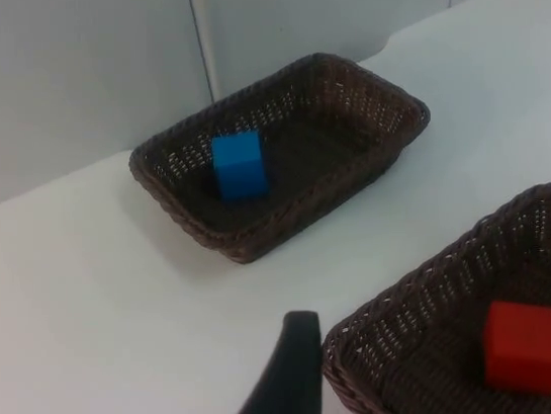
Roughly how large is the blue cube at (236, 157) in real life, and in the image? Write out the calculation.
True span ≈ 6.8 cm
Edge pixels: (233, 135), (244, 197)
Span in the image = √((244 − 233)² + (197 − 135)²) = 63 px
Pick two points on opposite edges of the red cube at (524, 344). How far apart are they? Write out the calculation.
True span ≈ 6.6 cm
Edge pixels: (519, 390), (529, 306)
Span in the image = √((529 − 519)² + (390 − 306)²) = 85 px
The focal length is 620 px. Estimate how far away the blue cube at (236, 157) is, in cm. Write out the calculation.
Depth = focal length × true span / span in the image = 620 × 6.8 / 63 = 66.9 cm
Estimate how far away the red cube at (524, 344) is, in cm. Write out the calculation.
Depth = focal length × true span / span in the image = 620 × 6.6 / 85 = 48.1 cm
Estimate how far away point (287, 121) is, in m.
0.757
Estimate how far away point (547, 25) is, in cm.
88.6
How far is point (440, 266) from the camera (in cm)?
52.6
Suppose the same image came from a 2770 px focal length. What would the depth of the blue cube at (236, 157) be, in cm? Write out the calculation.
Depth = focal length × true span / span in the image = 2770 × 6.8 / 63 = 299.0 cm
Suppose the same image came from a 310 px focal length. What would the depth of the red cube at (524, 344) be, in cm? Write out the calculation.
Depth = focal length × true span / span in the image = 310 × 6.6 / 85 = 24.1 cm
